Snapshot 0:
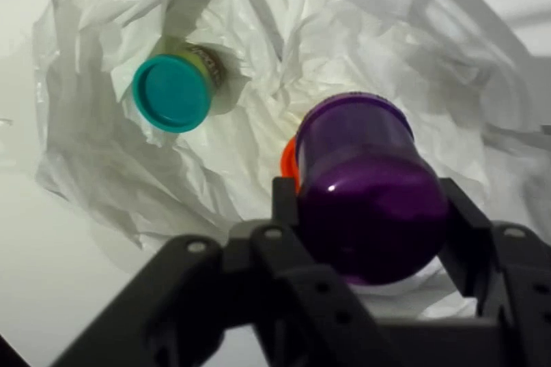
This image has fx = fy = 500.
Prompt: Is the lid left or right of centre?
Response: Left.

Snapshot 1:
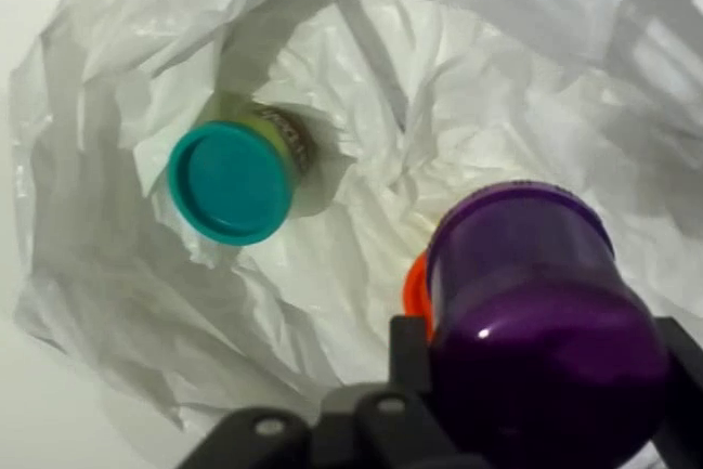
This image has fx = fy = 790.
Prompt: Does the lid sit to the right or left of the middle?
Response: Left.

